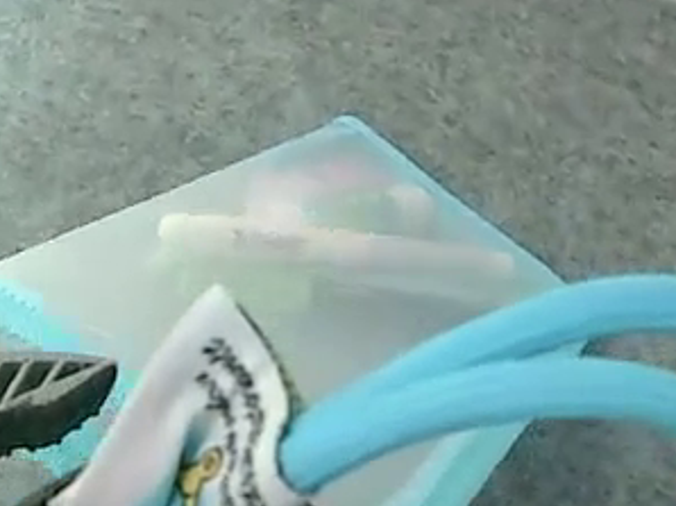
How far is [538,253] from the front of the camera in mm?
404

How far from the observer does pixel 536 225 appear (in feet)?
1.346

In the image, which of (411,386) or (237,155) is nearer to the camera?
(411,386)

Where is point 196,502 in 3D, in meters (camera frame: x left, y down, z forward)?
(0.016, 0.028, 0.112)

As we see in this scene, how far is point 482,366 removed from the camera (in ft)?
0.364

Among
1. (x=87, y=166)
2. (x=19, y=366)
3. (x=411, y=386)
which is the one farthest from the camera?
(x=87, y=166)

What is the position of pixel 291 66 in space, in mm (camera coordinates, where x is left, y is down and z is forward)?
(20, -81, 450)

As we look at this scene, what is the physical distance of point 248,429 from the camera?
0.367 ft

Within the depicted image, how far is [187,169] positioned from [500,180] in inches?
4.99

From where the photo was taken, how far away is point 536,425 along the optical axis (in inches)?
14.48

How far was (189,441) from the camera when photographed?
114mm

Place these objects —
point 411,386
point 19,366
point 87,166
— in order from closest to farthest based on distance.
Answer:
point 411,386 → point 19,366 → point 87,166

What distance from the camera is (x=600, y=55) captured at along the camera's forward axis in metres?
0.457

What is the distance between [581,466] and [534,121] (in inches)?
5.87

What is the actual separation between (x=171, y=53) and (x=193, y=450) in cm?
36.0

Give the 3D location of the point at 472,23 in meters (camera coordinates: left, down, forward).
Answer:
(-0.059, -0.100, 0.466)

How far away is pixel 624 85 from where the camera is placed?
44.9cm

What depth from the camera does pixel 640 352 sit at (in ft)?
1.297

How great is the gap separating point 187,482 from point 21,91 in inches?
14.11

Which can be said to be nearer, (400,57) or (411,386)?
(411,386)

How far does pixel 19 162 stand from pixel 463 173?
18.3cm

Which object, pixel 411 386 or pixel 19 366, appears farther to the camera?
pixel 19 366

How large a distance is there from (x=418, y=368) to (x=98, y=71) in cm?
36.2
